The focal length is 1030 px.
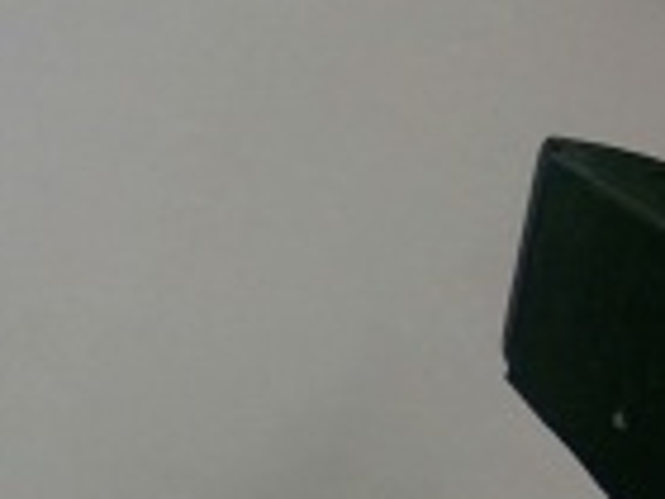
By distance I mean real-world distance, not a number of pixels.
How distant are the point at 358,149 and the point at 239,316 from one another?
0.06m

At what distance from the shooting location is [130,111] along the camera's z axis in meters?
0.26

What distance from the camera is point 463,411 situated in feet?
0.67

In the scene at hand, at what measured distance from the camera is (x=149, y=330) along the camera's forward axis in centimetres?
20.5

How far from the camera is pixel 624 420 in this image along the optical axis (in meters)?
0.10

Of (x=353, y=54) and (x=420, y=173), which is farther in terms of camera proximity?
(x=353, y=54)

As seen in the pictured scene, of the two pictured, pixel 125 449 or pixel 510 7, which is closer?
pixel 125 449

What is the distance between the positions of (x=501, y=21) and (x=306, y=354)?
0.14 m

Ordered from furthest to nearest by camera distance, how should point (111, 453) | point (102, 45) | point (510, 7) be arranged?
point (510, 7) > point (102, 45) > point (111, 453)

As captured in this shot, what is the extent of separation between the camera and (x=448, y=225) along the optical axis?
0.792 ft

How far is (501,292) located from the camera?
0.23m

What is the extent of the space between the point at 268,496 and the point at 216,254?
0.06 metres

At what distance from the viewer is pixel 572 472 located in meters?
0.20

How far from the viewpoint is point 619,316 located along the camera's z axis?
99mm

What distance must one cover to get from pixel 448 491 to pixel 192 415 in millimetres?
46

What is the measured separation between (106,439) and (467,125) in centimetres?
12.9

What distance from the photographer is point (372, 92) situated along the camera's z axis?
276 mm

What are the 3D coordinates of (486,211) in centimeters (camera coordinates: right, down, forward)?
(3.3, -0.9, 24.7)

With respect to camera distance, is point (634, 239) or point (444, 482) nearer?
point (634, 239)

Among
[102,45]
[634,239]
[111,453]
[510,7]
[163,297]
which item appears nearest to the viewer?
[634,239]

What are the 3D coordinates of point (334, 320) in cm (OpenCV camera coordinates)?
(0.0, 1.4, 21.4)

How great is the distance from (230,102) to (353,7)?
0.197 ft

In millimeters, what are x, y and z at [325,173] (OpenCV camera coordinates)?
(-3, -18, 249)
